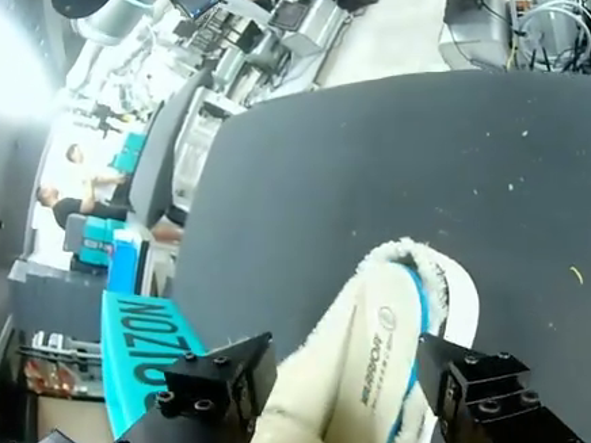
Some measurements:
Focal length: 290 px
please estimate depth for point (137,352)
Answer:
about 0.3 m
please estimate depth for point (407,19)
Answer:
about 1.3 m
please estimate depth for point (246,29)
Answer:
about 1.8 m
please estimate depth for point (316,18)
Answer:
about 1.5 m
